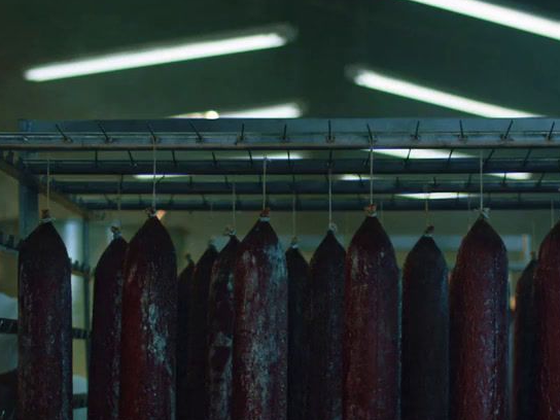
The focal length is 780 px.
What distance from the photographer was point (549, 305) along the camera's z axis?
2.13 meters

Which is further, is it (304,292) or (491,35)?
(491,35)

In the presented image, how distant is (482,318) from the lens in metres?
2.14

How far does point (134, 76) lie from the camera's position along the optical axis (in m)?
6.32

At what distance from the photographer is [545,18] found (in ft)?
18.4

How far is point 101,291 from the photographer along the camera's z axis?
238 centimetres

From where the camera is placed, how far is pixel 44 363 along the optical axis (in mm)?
2258

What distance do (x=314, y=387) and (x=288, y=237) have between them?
3.15 metres

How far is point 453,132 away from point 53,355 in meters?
1.31

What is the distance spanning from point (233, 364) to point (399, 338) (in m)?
0.48

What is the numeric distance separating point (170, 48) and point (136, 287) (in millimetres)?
4245

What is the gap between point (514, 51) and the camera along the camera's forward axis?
6248 mm

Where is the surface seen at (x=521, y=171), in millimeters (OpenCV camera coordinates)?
(779, -124, 2458)

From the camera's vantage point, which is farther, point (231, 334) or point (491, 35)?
point (491, 35)

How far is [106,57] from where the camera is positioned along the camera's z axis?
6.20 meters

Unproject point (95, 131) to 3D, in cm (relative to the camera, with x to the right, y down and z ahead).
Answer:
(-55, -24, 240)

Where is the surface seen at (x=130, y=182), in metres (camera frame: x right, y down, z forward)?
(-0.55, -0.10, 2.92)

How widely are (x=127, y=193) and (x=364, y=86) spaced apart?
4.00m

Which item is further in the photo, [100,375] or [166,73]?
[166,73]

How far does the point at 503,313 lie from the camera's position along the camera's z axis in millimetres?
2169

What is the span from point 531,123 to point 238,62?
4.51 m
